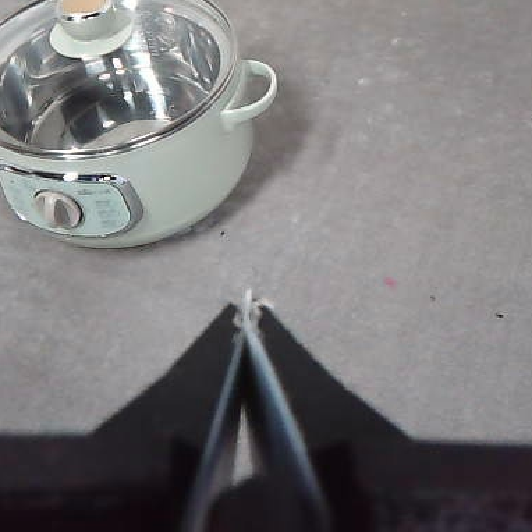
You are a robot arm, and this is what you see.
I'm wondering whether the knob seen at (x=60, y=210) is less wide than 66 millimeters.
yep
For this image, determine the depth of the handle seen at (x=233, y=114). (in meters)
0.511 meters
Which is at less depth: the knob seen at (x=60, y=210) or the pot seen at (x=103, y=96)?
the knob
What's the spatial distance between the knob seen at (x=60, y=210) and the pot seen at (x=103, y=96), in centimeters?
17.0 centimeters
